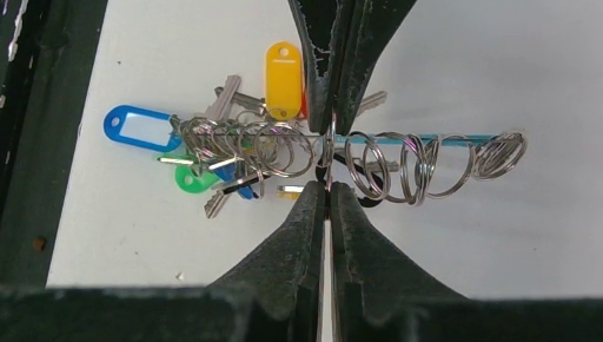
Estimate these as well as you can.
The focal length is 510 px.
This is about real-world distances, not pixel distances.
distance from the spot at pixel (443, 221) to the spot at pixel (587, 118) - 14 cm
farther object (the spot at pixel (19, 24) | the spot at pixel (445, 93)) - the spot at pixel (445, 93)
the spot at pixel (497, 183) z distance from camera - 35 cm
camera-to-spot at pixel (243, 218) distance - 31 cm
